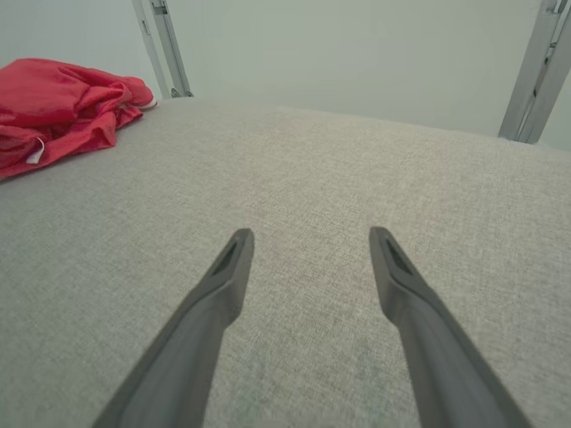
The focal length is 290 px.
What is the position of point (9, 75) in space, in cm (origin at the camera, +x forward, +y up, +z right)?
(31.6, 15.1, -30.0)

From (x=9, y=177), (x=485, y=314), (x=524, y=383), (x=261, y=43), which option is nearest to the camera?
(x=524, y=383)

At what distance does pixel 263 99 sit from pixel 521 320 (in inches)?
34.09

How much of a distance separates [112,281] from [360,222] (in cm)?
16.4

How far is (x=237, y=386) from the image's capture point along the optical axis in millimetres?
130

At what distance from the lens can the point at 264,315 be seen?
0.153m

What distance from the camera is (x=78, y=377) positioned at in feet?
0.480

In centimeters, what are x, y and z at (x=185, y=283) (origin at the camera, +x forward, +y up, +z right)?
(17.7, -4.1, -5.9)

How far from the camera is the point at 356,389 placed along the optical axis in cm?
12.1

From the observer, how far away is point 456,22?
0.521m

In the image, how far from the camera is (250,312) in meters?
0.155

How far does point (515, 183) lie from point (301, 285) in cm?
19.2

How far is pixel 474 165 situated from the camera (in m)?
0.246

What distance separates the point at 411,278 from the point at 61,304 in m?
0.203

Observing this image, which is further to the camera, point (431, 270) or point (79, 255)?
point (79, 255)

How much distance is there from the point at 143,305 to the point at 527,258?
22.1 centimetres

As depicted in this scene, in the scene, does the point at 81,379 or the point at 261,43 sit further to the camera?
the point at 261,43

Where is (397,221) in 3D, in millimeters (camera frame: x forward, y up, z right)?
(194, -5, 76)

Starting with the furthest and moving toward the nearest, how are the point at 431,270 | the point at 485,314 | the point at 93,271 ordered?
the point at 93,271, the point at 431,270, the point at 485,314

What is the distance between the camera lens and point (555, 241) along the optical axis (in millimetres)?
166

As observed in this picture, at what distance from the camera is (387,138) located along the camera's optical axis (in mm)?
307

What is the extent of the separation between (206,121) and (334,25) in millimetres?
459

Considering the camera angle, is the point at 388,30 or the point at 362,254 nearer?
the point at 362,254
